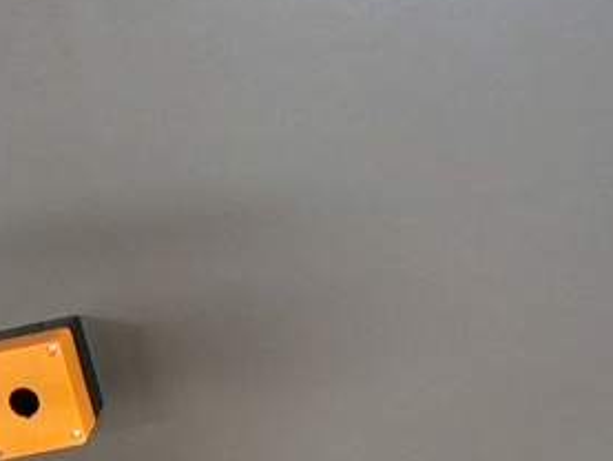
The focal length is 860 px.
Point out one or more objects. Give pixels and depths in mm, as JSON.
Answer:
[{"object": "orange cube", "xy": [34, 393], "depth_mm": 595}]

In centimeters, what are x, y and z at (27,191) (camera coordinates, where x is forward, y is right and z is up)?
(62.1, -20.6, 2.9)

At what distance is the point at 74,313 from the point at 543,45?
1.293 feet

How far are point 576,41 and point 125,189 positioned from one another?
13.37 inches

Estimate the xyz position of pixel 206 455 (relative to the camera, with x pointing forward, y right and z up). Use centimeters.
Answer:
(66.6, -7.8, -17.5)

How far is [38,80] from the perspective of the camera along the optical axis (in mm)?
606

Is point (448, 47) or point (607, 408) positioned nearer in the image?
point (448, 47)

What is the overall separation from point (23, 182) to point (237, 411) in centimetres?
23.6

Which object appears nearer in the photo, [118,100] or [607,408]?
[118,100]

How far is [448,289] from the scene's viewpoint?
0.644m

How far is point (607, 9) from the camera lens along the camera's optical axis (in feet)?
1.991

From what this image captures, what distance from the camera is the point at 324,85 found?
0.612 m

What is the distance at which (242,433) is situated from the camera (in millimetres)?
663

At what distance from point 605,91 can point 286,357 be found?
302 mm

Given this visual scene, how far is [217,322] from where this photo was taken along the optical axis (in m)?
0.645

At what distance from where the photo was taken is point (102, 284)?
0.637 m

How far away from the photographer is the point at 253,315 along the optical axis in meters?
0.644
